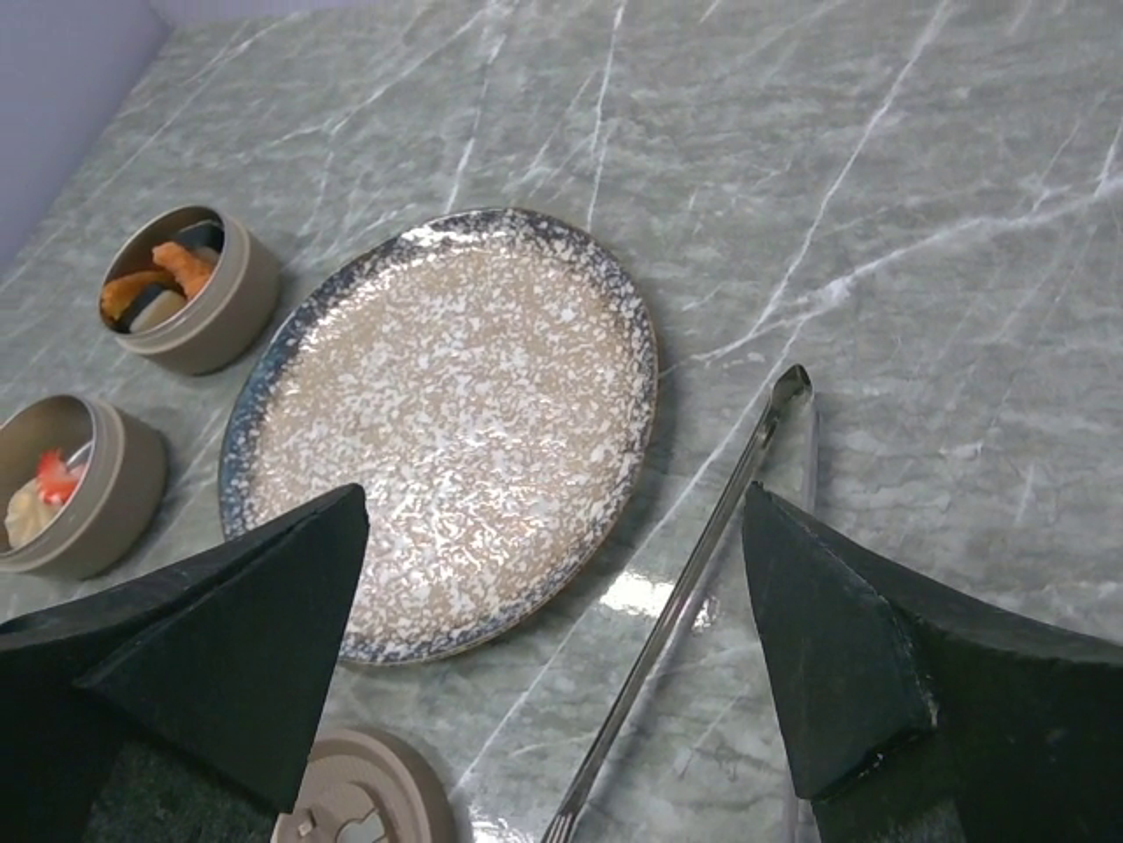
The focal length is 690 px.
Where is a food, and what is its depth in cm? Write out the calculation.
Pixel: (193, 271)
Edges: (164, 242), (202, 286)
Apparent size = √((202 − 164)² + (286 − 242)²) = 58 px
Real size ≈ 3.9 cm
Depth = focal length × real size ÷ apparent size = 690 × 3.9 ÷ 58 = 46.4 cm
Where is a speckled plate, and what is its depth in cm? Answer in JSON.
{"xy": [465, 373], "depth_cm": 40.2}
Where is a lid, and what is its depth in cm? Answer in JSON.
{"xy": [369, 789], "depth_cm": 31.2}
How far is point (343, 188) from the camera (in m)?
0.528
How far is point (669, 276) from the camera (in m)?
0.395
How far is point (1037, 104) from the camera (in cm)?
36.5
